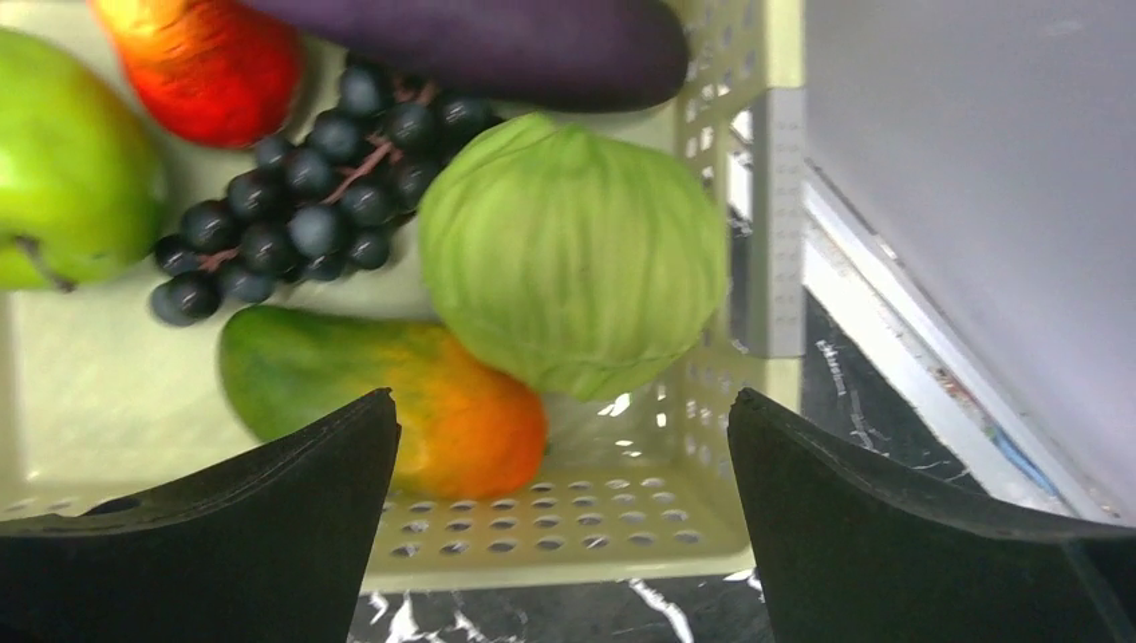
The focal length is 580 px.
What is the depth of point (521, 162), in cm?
15.5
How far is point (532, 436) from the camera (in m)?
0.207
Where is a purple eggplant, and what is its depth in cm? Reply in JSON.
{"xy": [496, 40], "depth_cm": 17.2}
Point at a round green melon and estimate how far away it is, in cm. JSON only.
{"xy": [576, 255], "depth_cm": 15.4}
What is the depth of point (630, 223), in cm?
15.3
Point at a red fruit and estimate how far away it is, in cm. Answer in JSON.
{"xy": [208, 67], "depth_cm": 18.2}
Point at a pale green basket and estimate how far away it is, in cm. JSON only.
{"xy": [603, 523], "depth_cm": 19.2}
